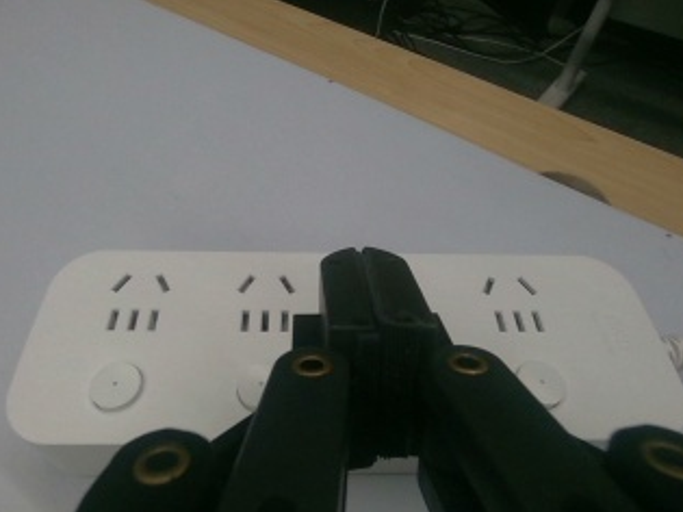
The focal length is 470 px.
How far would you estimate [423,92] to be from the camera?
1.064ft

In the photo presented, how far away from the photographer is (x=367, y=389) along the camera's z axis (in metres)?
0.08

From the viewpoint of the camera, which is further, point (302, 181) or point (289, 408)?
point (302, 181)

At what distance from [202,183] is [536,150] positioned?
0.20 meters

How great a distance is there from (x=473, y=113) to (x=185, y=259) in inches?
8.98

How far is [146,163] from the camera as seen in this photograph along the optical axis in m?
0.23

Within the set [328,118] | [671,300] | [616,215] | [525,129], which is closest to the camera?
[671,300]

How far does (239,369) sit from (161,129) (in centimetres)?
16.6

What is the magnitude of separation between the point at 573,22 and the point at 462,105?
1.60 meters

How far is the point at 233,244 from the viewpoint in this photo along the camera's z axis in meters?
0.21

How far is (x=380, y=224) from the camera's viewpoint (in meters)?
0.22

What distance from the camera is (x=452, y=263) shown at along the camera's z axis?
0.563ft

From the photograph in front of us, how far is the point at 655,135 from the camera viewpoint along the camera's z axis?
1.44m

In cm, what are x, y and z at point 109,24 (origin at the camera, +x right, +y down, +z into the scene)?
(-15.9, -15.8, 31.1)

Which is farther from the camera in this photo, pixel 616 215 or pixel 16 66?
pixel 16 66

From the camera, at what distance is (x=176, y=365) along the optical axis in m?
0.14

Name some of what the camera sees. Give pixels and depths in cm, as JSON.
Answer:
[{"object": "power strip", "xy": [176, 324], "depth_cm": 14.5}]

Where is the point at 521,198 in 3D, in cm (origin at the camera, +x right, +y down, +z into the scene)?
(8.9, -2.8, 24.1)
